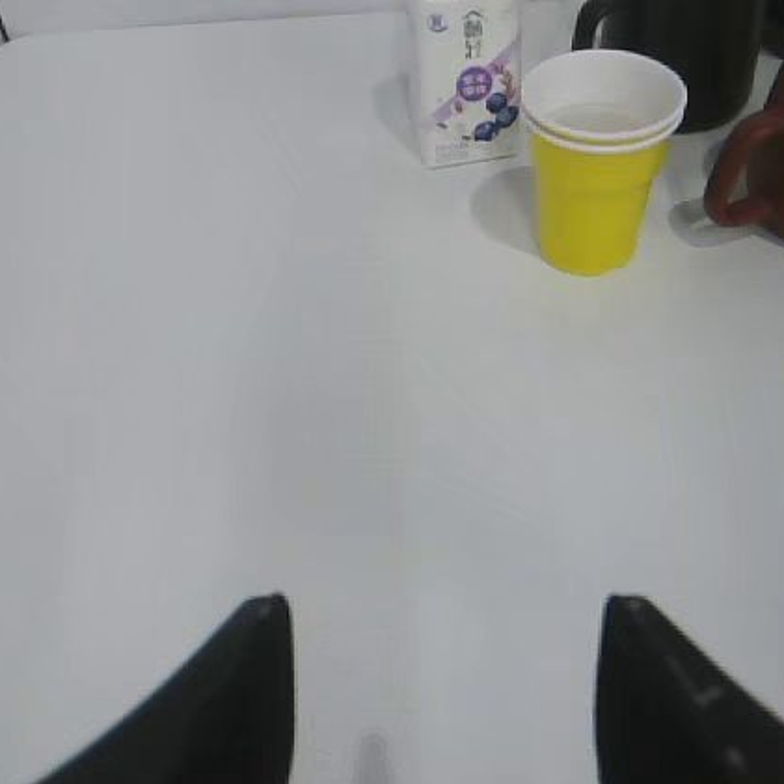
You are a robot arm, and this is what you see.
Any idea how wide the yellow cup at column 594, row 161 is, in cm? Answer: 5.7 cm
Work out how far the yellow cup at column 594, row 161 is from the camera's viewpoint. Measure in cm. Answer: 39.0 cm
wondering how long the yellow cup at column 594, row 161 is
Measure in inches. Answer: 4.0 in
